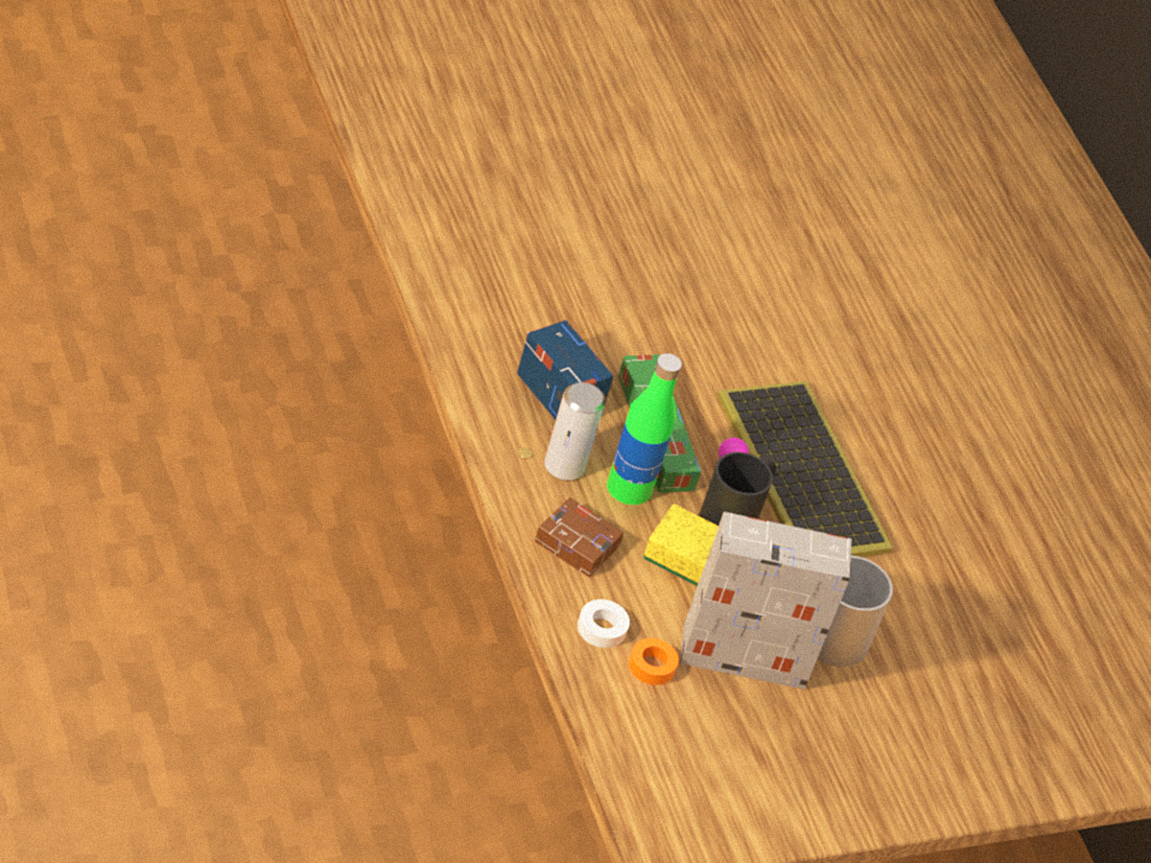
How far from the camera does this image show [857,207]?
4.474 meters

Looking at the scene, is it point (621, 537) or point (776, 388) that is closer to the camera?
point (621, 537)

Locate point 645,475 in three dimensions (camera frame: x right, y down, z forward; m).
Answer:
(0.088, 0.055, 3.937)

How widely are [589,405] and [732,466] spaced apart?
210 mm

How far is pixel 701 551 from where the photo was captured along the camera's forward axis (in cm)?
388.8

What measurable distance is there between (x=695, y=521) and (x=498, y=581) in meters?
1.113

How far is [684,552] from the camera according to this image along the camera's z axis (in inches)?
152.80

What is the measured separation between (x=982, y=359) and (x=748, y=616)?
74.5cm

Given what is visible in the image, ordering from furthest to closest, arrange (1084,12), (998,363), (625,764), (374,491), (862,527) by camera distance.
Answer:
(374,491) → (1084,12) → (998,363) → (862,527) → (625,764)

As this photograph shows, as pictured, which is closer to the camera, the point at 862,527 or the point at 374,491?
the point at 862,527

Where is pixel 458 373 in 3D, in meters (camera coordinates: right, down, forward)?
(-0.154, -0.076, 4.075)

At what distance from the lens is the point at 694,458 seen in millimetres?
4000

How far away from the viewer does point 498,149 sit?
4.401 m

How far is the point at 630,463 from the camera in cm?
392.6

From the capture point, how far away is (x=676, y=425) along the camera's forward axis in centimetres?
403.5

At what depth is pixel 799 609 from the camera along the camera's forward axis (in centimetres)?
371.8

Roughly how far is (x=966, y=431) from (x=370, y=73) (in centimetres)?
100.3
